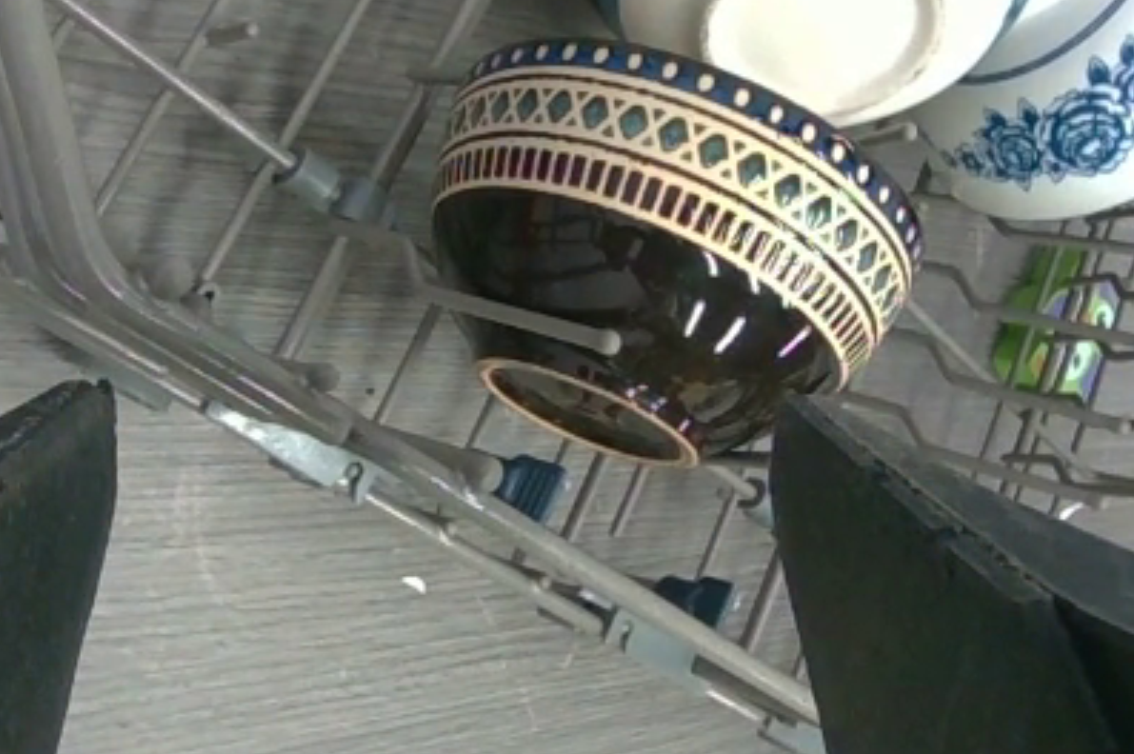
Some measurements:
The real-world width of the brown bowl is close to 10.0 cm.
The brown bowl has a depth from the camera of 23.5 cm.
